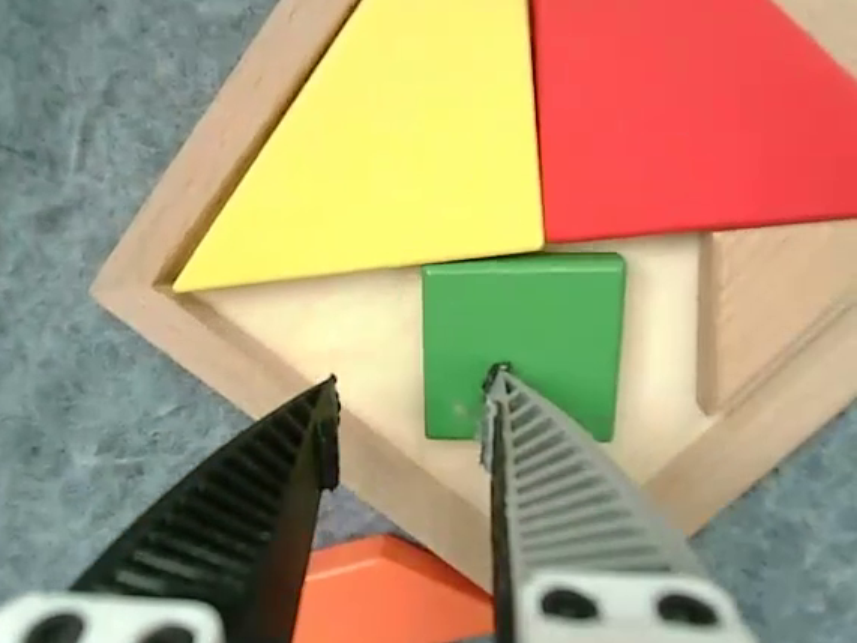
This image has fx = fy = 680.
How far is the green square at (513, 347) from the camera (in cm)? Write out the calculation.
True size ≈ 3.6 cm
Opposite edges: (423, 347), (620, 347)
Size in pixels = 620 − 423 = 197 px
Depth = focal length × true size / size in pixels = 680 × 3.6 / 197 = 12.4 cm
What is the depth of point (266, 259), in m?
0.125
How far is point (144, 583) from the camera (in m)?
0.080
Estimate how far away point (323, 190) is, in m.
0.120
